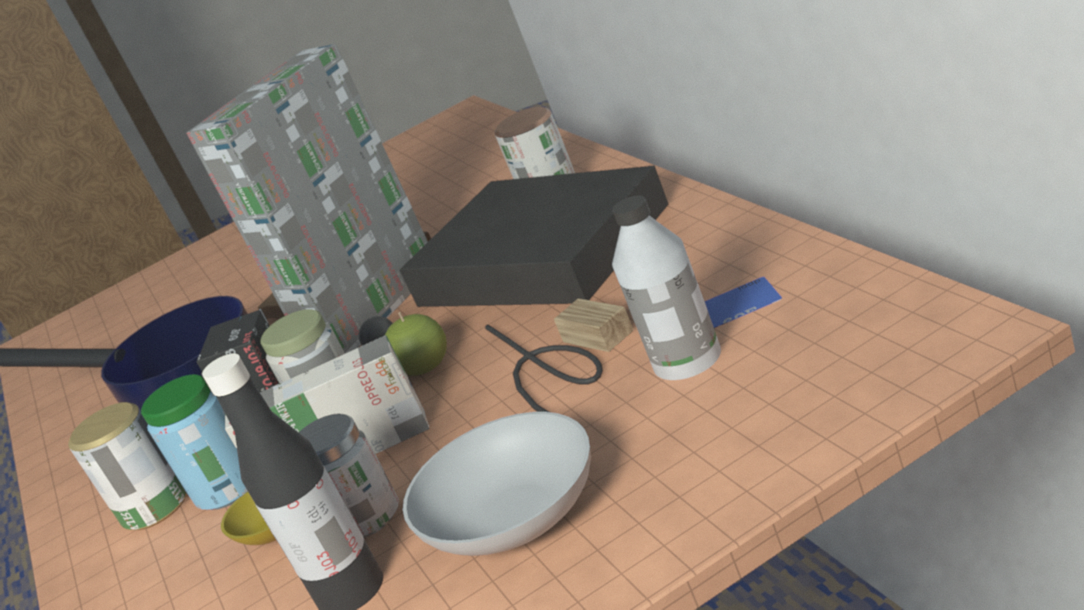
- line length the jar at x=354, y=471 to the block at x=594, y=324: 0.281 m
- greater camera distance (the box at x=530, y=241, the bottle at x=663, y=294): the box
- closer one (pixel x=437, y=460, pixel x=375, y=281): pixel x=437, y=460
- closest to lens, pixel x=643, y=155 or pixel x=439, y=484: pixel x=439, y=484
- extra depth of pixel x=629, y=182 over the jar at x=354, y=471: 0.344 m
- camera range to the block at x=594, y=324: 1.235 m
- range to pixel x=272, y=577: 1.124 m
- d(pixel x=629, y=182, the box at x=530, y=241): 0.135 m
